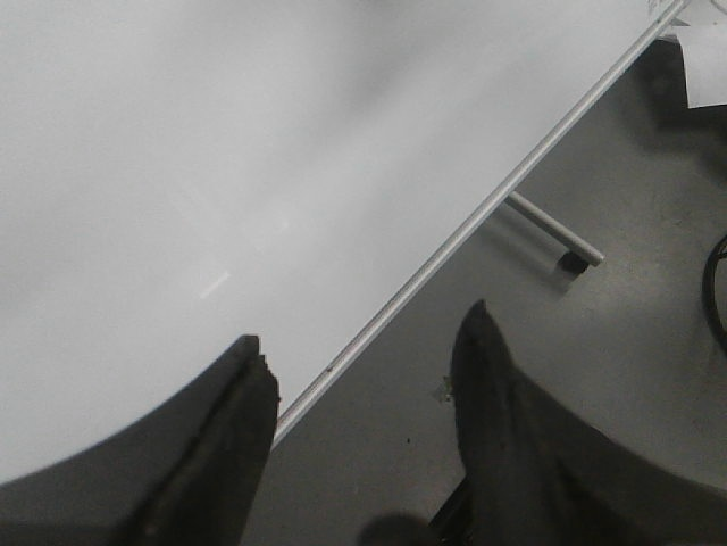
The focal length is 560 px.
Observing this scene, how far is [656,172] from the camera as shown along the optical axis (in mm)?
1370

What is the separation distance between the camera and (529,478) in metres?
0.08

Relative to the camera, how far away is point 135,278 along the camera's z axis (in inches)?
12.47

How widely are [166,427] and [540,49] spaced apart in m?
0.50

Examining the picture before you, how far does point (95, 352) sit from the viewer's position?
0.31m

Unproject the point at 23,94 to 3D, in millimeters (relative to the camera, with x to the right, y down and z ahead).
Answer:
(-156, -70, 256)

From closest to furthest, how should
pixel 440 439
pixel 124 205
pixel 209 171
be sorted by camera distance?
1. pixel 124 205
2. pixel 209 171
3. pixel 440 439

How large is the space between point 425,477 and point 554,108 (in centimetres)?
77.1

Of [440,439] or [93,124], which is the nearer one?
[93,124]

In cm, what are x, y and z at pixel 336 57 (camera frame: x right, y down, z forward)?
(-1.8, -12.3, 36.3)

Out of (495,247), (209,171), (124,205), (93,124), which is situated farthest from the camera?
(495,247)

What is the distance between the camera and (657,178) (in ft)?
4.48

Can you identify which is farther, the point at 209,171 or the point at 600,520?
the point at 209,171

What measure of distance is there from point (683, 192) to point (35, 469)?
1436 mm

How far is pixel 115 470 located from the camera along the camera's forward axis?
69 millimetres

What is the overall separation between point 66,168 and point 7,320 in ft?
0.27

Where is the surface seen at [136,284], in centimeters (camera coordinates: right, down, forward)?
(-12.9, 2.1, 31.8)

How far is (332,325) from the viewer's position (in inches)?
16.98

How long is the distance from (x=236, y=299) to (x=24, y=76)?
173 millimetres

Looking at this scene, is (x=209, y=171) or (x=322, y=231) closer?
(x=209, y=171)

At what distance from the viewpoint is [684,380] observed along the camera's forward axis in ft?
3.85

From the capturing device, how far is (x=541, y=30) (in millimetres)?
489

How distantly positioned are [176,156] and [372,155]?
0.478ft
